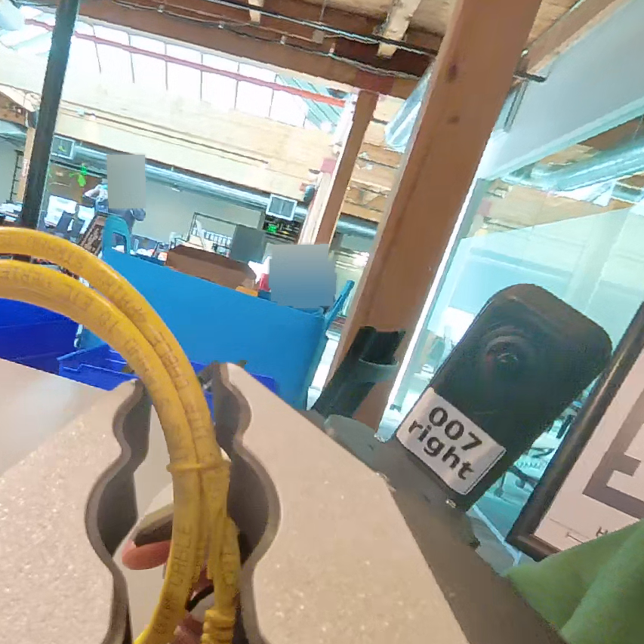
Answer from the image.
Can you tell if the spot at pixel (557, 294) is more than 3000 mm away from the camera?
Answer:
Yep.
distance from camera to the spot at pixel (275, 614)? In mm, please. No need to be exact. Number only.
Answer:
70
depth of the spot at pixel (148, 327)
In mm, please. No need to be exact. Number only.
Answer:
129
